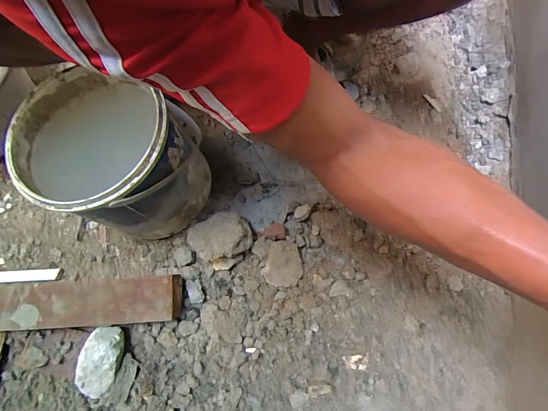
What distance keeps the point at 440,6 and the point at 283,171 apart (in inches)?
12.14

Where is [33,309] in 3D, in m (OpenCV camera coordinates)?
(-0.304, 0.132, 0.456)

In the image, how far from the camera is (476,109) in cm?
57.8

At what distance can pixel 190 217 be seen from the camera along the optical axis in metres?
0.518

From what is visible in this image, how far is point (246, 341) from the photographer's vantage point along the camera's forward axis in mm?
469

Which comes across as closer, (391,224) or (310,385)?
(391,224)

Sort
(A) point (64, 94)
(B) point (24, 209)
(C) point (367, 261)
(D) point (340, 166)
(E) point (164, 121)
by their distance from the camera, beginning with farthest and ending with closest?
(B) point (24, 209)
(C) point (367, 261)
(A) point (64, 94)
(E) point (164, 121)
(D) point (340, 166)

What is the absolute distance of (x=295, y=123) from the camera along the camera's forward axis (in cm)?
25.2

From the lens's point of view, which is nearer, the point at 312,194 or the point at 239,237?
the point at 239,237

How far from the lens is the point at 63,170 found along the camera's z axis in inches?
17.09

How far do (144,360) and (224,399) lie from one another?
4.65 inches

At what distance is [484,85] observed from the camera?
0.592 metres

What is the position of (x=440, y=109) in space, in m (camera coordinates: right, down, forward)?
(0.280, -0.161, 0.575)

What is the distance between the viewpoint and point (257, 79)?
0.232 m

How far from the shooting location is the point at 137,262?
0.535m

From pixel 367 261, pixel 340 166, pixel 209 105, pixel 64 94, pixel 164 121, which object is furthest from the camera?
pixel 367 261

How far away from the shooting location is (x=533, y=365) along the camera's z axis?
0.393 metres

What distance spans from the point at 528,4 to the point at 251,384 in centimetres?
73.0

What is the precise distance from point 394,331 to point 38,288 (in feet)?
1.539

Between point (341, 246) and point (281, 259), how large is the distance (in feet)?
0.291

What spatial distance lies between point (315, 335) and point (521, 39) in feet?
1.931

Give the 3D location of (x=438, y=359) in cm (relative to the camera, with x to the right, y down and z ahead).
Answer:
(22.0, 20.5, 46.1)

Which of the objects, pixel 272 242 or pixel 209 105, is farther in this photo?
pixel 272 242
